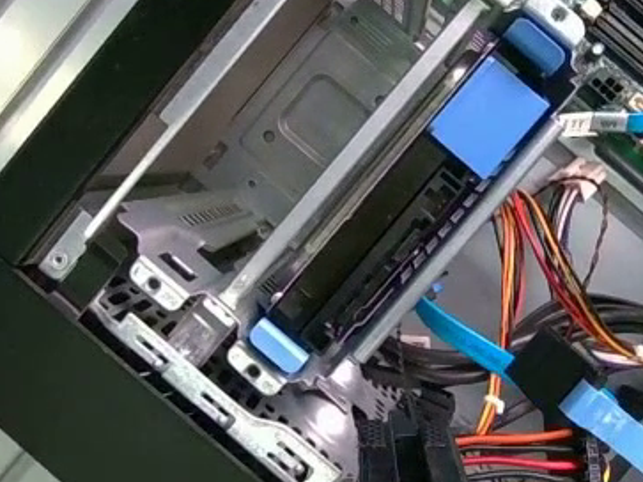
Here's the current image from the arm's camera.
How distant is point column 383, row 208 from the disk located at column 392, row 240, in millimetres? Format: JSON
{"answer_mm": 9}
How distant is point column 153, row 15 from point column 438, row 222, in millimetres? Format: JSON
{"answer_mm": 91}
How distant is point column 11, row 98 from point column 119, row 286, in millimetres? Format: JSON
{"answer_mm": 209}
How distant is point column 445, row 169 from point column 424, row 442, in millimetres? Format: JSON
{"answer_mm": 73}
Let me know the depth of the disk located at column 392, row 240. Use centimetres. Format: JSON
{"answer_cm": 19.1}
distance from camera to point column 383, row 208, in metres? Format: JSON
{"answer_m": 0.190}
